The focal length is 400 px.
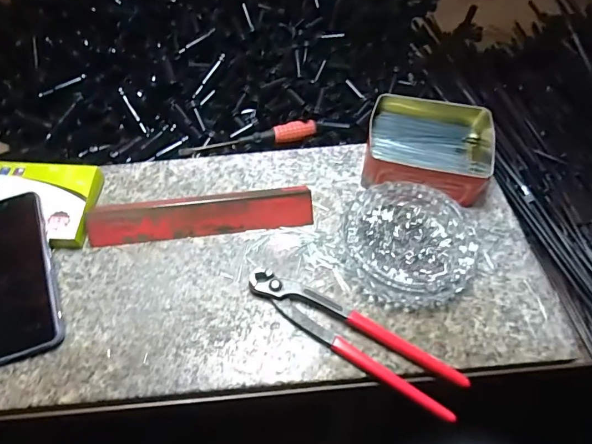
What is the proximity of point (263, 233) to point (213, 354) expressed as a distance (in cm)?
13.2

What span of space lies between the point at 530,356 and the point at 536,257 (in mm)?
106

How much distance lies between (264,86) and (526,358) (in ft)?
1.26

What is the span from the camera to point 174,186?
44.7 cm

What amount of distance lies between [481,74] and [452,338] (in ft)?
1.20

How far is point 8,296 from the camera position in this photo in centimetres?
36.3

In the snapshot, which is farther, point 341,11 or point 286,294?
point 341,11

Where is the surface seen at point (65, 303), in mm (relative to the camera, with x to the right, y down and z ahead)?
(-221, 78, 365)

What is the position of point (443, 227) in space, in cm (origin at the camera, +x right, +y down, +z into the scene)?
(14.5, 0.6, 42.1)

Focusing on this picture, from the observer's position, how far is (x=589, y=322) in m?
0.40

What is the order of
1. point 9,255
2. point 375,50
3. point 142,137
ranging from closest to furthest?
point 9,255 < point 142,137 < point 375,50

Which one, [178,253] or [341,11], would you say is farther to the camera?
[341,11]

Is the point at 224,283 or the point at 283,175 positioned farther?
the point at 283,175

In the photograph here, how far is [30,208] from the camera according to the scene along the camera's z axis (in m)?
0.39

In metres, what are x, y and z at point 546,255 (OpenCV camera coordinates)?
(0.247, 0.034, 0.434)

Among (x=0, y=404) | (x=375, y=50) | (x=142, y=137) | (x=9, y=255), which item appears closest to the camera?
(x=0, y=404)

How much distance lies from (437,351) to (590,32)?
0.46m

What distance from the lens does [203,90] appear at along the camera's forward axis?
0.50 metres

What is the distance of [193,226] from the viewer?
1.347ft

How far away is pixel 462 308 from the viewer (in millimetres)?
391

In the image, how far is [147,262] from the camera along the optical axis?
1.300ft

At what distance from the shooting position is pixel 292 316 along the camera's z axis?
0.37 meters

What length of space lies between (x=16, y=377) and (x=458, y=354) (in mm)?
388
